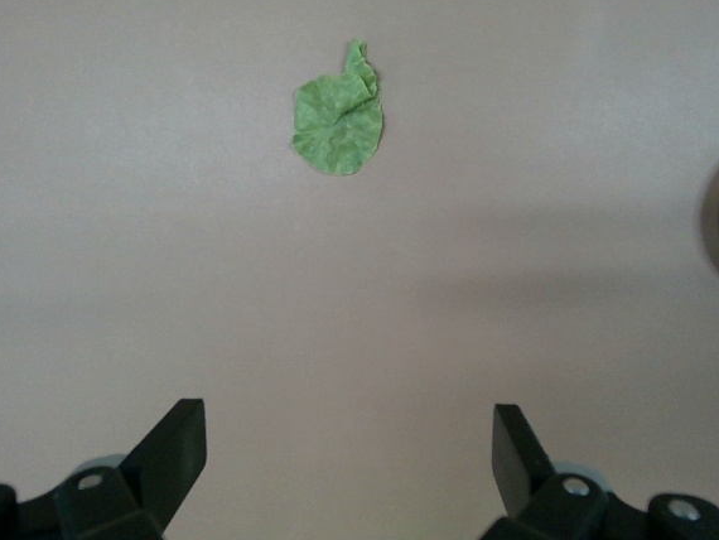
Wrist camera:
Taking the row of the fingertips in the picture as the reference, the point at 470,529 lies below it.
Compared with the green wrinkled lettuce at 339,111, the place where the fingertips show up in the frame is lower.
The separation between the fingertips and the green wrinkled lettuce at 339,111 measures 0.449 m.
